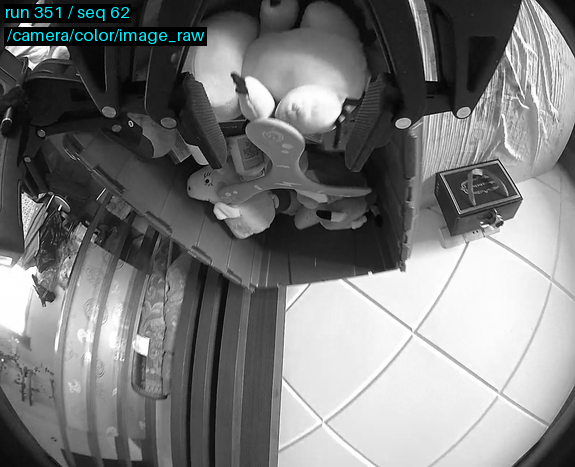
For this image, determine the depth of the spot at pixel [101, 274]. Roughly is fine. Roughly 0.87 m.
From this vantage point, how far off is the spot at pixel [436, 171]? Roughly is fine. That's 0.56 m.
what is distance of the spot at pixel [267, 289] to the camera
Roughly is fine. 0.78 m from the camera.
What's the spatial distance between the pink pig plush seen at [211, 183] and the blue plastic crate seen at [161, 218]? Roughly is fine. The distance is about 0.10 m.
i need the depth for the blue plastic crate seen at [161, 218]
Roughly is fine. 0.30 m or so.
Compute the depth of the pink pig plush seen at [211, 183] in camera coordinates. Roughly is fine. The depth is 0.33 m.
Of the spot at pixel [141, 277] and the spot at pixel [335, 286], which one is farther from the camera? Looks like the spot at pixel [141, 277].
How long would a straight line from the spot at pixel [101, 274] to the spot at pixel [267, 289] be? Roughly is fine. The distance is about 0.97 m.
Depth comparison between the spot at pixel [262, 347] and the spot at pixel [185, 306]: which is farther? The spot at pixel [185, 306] lies farther out.
